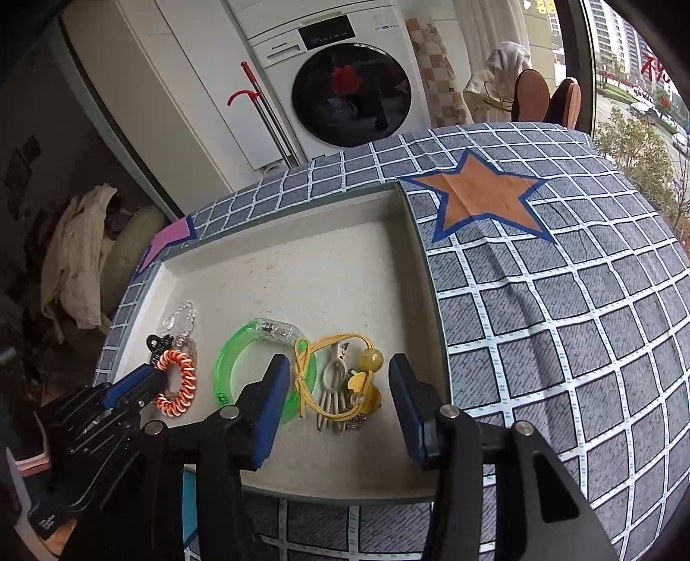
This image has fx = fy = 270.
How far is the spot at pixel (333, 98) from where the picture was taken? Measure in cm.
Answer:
87.2cm, roughly.
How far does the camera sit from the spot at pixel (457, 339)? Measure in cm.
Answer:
It's 14.6cm away.
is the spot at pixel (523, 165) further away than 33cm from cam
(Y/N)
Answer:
N.
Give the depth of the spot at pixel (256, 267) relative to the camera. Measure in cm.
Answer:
The camera is 24.4cm from the spot at pixel (256, 267).
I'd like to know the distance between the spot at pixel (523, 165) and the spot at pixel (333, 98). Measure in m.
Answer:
That's roughly 0.960m.
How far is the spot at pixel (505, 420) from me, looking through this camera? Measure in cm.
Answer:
Roughly 10.8cm.
